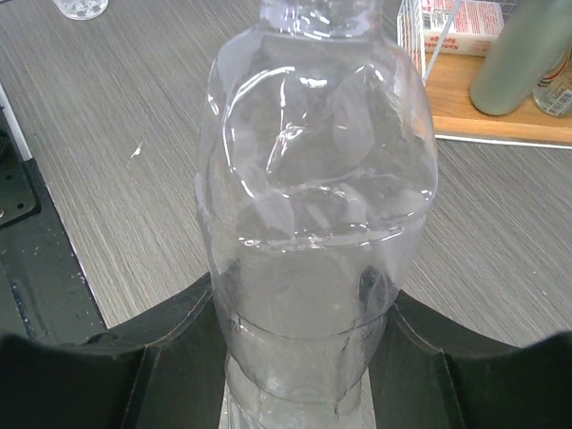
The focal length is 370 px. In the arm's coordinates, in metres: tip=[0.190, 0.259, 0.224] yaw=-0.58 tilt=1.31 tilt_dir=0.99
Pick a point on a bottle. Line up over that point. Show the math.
Bottle: pixel (542, 28)
Going straight down, the gripper lands at: (297, 345)
Error right in the picture ≈ 0.215 m
Error up in the picture ≈ 0.257 m
Picture right, in the arm's axes = (cos(yaw), sin(yaw)) = (cos(-0.58), sin(-0.58)) = (0.836, -0.548)
Picture up, in the arm's axes = (-sin(yaw), cos(yaw)) = (0.548, 0.836)
Move = error right × picture right + error up × picture up = 0.215 × (0.836, -0.548) + 0.257 × (0.548, 0.836) = (0.321, 0.097) m
Goal = tip + move = (0.190, 0.259) + (0.321, 0.097) = (0.511, 0.356) m
Distance to move = √(0.321² + 0.097²) = 0.335 m
Lined up already (within 0.02 m)? 0.335 ≥ 0.02, so no
